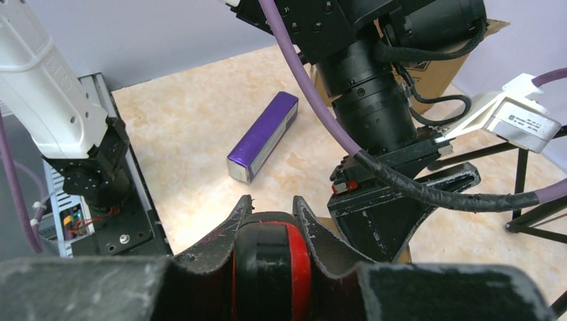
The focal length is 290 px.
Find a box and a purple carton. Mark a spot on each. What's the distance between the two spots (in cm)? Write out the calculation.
Box: pixel (434, 73), depth ≈ 51.6 cm
Purple carton: pixel (255, 147), depth ≈ 47.1 cm
Gap in the image plane ≈ 34.5 cm
Depth gap = 51.6 - 47.1 = 4.5 cm
Distance = √(gap in the image plane² + depth gap²) = √(34.5² + 4.5²) = 34.8 cm
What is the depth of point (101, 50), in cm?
58.1
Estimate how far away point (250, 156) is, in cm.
46.1
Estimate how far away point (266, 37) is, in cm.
76.2
